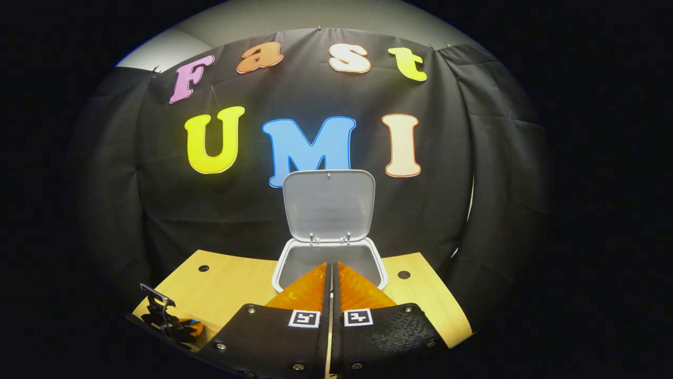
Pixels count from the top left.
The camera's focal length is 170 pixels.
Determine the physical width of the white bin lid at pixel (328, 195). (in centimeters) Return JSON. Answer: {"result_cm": 19.6}
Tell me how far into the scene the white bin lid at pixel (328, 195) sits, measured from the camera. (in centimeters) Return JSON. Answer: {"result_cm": 35.3}
